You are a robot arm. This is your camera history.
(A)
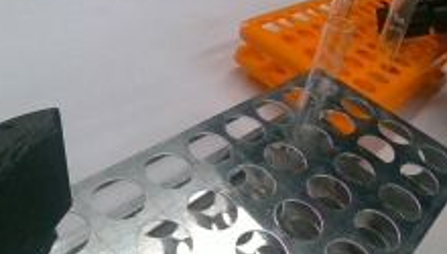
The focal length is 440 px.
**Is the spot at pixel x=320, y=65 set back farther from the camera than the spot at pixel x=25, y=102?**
no

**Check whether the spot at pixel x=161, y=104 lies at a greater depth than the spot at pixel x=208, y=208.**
yes

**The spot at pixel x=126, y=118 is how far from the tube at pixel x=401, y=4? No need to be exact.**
about 20 cm

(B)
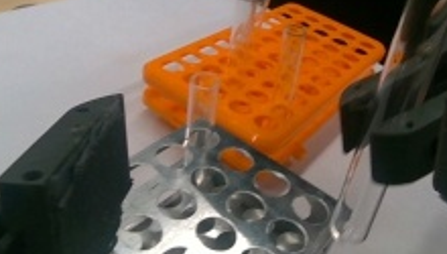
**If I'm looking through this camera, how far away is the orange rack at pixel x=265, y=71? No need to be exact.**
about 37 cm

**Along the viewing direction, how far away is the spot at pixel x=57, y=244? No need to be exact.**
about 7 cm

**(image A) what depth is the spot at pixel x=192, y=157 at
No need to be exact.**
about 18 cm

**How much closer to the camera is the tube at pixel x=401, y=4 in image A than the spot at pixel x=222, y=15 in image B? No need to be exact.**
27 cm

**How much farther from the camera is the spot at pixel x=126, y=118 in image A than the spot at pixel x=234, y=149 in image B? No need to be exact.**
5 cm

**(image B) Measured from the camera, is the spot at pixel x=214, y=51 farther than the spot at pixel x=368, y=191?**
yes

